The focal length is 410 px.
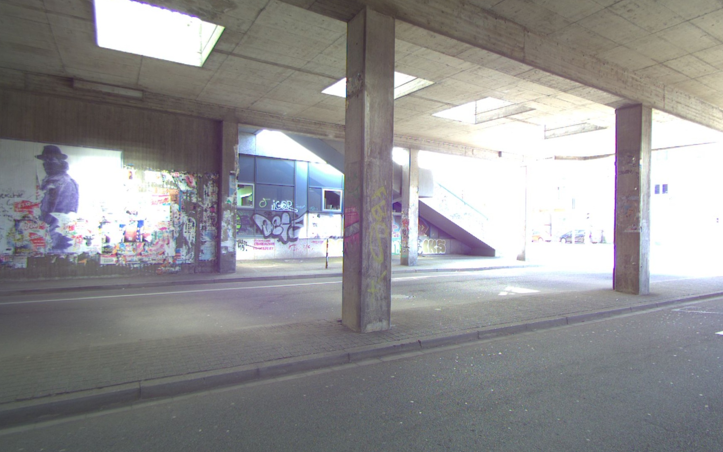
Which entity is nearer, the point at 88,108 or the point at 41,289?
the point at 41,289

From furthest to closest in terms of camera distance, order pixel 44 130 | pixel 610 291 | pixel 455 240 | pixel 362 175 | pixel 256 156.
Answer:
1. pixel 455 240
2. pixel 256 156
3. pixel 44 130
4. pixel 610 291
5. pixel 362 175

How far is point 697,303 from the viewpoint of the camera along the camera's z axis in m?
8.17

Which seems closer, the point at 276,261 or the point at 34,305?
the point at 34,305

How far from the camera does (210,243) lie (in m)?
12.3

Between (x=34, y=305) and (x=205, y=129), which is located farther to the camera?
(x=205, y=129)

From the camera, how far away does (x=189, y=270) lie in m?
11.9

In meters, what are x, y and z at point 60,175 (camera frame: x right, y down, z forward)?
(-7.64, -1.23, 10.31)

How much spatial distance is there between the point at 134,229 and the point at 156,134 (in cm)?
263

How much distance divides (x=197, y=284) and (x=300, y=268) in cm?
360

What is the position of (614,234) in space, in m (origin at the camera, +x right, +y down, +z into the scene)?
(5.76, 0.18, 9.28)

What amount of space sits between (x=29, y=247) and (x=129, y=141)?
11.4ft

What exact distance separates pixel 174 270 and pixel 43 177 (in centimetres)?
383

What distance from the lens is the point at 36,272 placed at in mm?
10097

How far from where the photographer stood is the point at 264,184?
54.5 feet

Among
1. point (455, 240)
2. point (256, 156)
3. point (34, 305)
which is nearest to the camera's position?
point (34, 305)

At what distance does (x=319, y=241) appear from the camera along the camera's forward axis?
17.9 m

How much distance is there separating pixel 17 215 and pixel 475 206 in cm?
1986

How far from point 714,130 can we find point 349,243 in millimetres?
12059

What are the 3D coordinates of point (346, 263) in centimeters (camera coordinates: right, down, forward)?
(-21, 48, 542)

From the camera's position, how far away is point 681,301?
8342 mm

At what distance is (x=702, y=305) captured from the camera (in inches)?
313

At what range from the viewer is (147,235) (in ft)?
37.3
